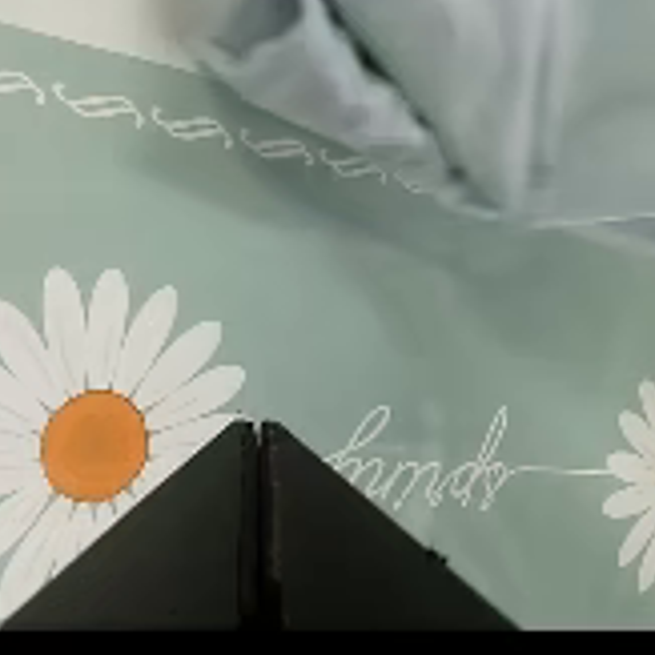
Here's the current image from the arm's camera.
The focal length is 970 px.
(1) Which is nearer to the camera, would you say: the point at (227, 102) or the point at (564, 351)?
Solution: the point at (227, 102)
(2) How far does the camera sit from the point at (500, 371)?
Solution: 423 millimetres
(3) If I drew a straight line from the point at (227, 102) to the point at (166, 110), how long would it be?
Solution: 24 millimetres
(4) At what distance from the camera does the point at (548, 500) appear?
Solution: 442 millimetres
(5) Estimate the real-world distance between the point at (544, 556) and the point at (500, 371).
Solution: 89 millimetres
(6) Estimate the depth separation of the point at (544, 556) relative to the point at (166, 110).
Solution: 112 millimetres
